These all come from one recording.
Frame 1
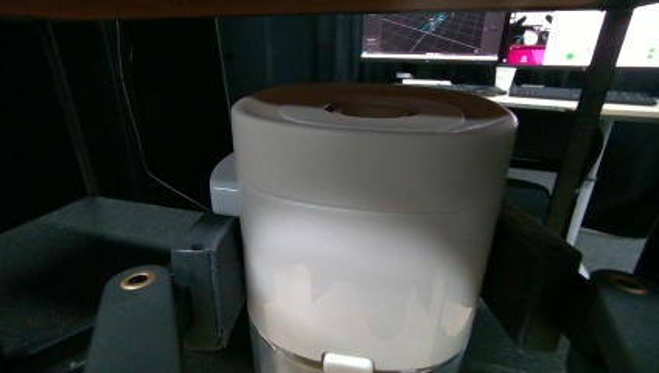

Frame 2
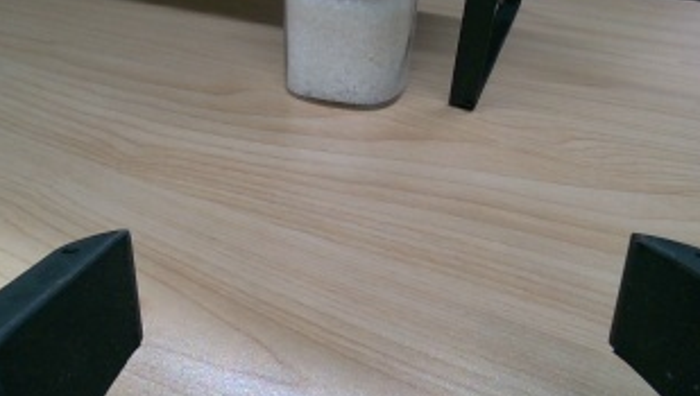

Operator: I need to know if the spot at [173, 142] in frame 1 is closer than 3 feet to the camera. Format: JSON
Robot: {"estimate": false}
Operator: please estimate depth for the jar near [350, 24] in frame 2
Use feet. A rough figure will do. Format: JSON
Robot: {"estimate_ft": 1}
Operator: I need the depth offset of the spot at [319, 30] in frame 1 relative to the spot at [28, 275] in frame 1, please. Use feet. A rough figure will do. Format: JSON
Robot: {"estimate_ft": 5}
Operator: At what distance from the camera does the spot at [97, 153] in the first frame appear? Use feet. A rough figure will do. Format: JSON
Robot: {"estimate_ft": 4}
